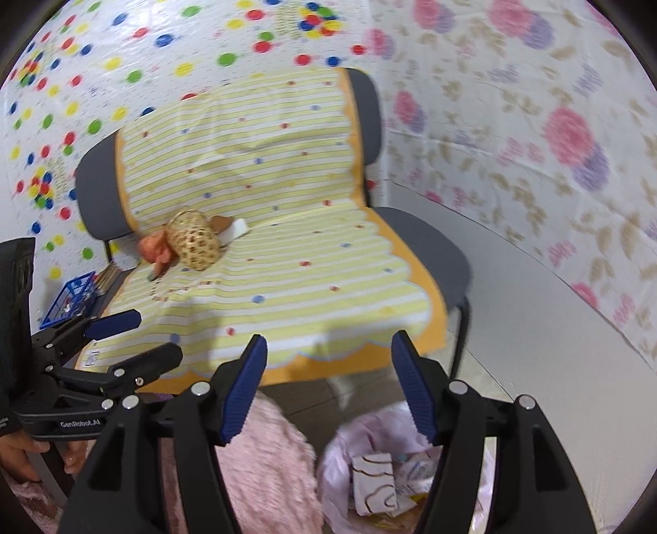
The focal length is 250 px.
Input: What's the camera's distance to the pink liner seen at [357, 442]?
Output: 347 mm
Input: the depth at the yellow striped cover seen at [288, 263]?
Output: 390 mm
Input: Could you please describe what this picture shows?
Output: A robot or hand-held gripper with black and blue jaws faces a grey chair draped in a yellow striped cover with a few small items on it, with a lined bin of rubbish in front and dotted and floral coverings on the walls behind.
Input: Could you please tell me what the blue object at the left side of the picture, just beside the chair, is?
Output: A blue plastic basket
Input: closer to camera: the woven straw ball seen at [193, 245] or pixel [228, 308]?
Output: pixel [228, 308]
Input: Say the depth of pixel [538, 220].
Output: 370 mm
